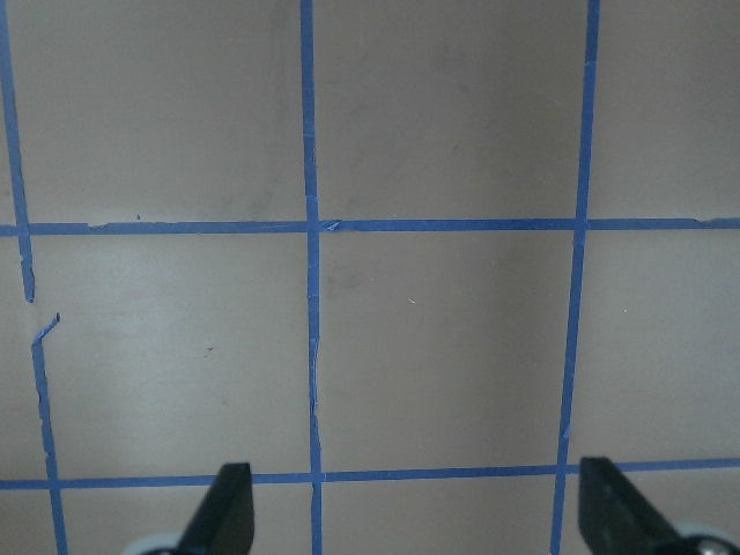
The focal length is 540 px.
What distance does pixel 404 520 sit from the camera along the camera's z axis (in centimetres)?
52.0

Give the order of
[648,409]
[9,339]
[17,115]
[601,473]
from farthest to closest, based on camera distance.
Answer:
[648,409], [9,339], [17,115], [601,473]

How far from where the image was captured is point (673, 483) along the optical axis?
0.527 m

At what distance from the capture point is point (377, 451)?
19.84 inches

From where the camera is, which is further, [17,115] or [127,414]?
[127,414]

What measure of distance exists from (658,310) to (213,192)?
41.0 centimetres

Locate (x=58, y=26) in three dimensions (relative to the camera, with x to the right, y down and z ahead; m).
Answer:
(-0.246, -0.199, 0.418)

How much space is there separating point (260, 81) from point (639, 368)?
16.68 inches

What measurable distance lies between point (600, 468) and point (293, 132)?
0.372 meters

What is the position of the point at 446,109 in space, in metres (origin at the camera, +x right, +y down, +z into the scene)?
(0.062, -0.141, 0.446)

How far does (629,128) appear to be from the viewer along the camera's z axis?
457 millimetres

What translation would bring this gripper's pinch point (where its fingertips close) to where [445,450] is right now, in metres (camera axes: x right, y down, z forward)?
(0.058, 0.104, 0.347)

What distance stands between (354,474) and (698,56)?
47.6 cm

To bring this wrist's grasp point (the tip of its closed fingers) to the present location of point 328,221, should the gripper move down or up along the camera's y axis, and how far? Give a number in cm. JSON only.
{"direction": "up", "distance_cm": 10.7}

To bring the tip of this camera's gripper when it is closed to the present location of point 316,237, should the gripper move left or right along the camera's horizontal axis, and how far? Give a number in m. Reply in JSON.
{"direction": "left", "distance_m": 0.060}

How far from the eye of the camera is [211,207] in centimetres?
45.2

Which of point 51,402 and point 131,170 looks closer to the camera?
point 131,170

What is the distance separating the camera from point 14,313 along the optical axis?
46.0 cm

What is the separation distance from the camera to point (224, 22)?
16.70 inches

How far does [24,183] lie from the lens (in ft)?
1.443

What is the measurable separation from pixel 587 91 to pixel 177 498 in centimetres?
51.6

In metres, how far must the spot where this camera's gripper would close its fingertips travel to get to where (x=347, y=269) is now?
0.317

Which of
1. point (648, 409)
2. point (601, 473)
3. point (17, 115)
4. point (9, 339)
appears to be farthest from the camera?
point (648, 409)

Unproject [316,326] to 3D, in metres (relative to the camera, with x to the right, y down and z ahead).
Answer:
(-0.049, 0.042, 0.477)

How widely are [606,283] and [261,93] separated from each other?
1.120 feet

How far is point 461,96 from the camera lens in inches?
17.51

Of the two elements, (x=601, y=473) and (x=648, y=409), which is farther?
(x=648, y=409)
